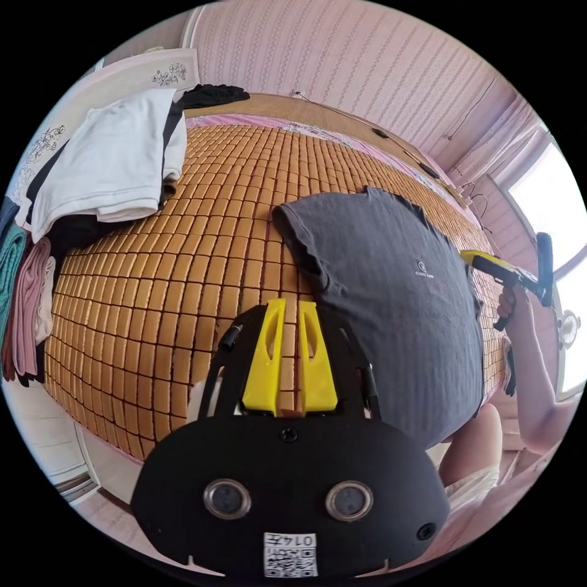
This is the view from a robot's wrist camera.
Which lies at a shorter distance from the camera: the point at (234, 280) or the point at (279, 220)?
That's the point at (234, 280).
Which lies at a shorter distance from the camera: the point at (183, 399) or the point at (364, 224)?
That's the point at (183, 399).
Which lies at a shorter distance from the camera: the point at (405, 222) or the point at (240, 178)?
That's the point at (240, 178).
What's the spatial distance between the point at (234, 280) and the point at (183, 399)?
About 0.150 m, straight-line.
